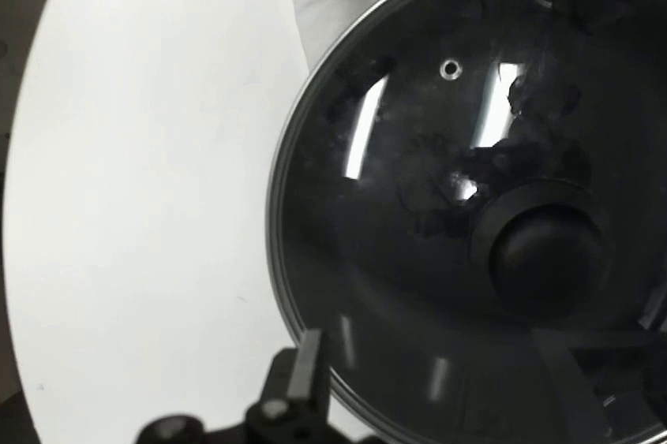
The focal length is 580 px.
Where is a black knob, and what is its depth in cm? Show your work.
Pixel: (549, 251)
Endpoints: (502, 300), (593, 224)
Size in pixels = √((593 − 502)² + (300 − 224)²) = 119 px
Physical size ≈ 4.3 cm
Distance = focal length × physical size / size in pixels = 580 × 4.3 / 119 = 21.0 cm
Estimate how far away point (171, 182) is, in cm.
40.4
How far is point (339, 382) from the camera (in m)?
0.304
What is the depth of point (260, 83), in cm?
37.8
